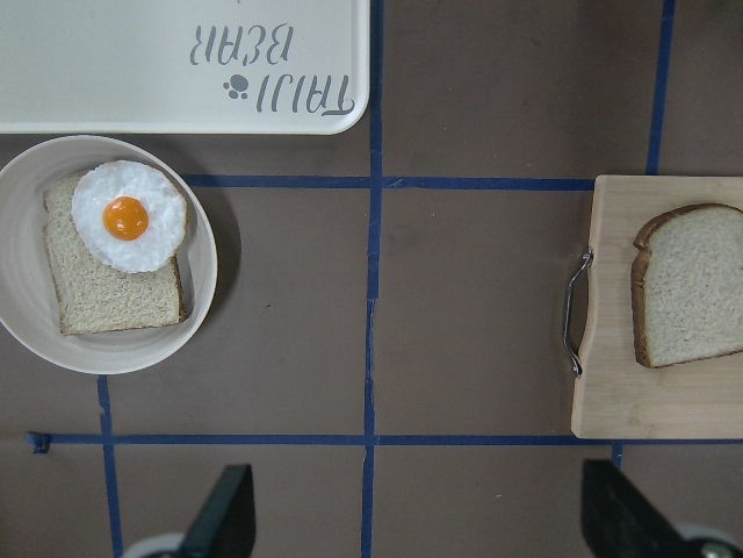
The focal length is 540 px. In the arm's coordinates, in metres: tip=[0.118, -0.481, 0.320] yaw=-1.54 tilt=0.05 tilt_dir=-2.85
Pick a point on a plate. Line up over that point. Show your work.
Plate: pixel (29, 308)
Spot straight below the gripper: (383, 292)
Gap right in the picture ≈ -0.307 m
Gap up in the picture ≈ -0.005 m
Picture right, in the arm's axes = (cos(yaw), sin(yaw)) = (cos(-1.54), sin(-1.54)) = (0.031, -1.000)
Picture up, in the arm's axes = (-sin(yaw), cos(yaw)) = (1.000, 0.031)
Move = gap right · picture right + gap up · picture up = -0.307 · (0.031, -1.000) + (-0.005) · (1.000, 0.031) = (-0.015, 0.307) m
Target = tip + move = (0.118, -0.481) + (-0.015, 0.307) = (0.103, -0.174) m
Length of the move = √((-0.015)² + 0.307²) = 0.307 m
Lined up already (within 0.02 m)? 0.307 ≥ 0.02, so no
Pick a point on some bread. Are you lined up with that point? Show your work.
Bread: pixel (687, 266)
Spot straight below the gripper: (383, 292)
Gap right in the picture ≈ 0.256 m
Gap up in the picture ≈ 0.022 m
Picture right, in the arm's axes = (cos(yaw), sin(yaw)) = (cos(-1.54), sin(-1.54)) = (0.031, -1.000)
Picture up, in the arm's axes = (-sin(yaw), cos(yaw)) = (1.000, 0.031)
Move = gap right · picture right + gap up · picture up = 0.256 · (0.031, -1.000) + 0.022 · (1.000, 0.031) = (0.030, -0.255) m
Target = tip + move = (0.118, -0.481) + (0.030, -0.255) = (0.148, -0.736) m
Length of the move = √(0.030² + (-0.255)²) = 0.257 m
Lined up (within 0.02 m)? 0.257 ≥ 0.02, so no
